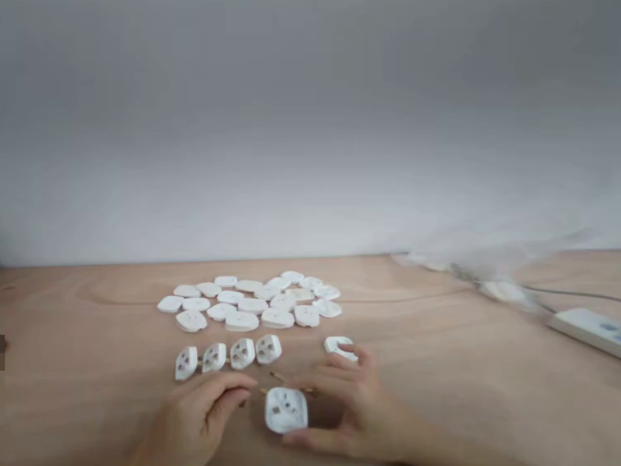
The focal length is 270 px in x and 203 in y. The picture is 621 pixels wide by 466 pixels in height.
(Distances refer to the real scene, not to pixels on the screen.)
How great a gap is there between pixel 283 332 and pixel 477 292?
39.4cm

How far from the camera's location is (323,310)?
17.73 inches

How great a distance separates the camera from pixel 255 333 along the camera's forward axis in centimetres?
37.3

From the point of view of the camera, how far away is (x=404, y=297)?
20.82 inches

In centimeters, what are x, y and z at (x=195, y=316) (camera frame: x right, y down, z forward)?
(-18.1, 17.5, 38.2)

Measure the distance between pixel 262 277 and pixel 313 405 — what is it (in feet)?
1.025

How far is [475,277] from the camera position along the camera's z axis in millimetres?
652

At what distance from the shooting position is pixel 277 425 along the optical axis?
0.742 feet

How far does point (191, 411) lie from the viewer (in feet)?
0.603

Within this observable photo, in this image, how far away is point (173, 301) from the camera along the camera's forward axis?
0.426m

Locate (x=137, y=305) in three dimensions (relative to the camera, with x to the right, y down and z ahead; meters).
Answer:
(-0.300, 0.167, 0.403)

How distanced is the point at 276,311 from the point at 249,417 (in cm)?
19.2

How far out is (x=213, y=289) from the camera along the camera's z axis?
0.480m

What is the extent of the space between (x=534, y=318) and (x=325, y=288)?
32.2cm

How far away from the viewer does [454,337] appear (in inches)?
16.88

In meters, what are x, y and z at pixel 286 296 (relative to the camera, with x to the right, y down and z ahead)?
(-0.045, 0.153, 0.476)
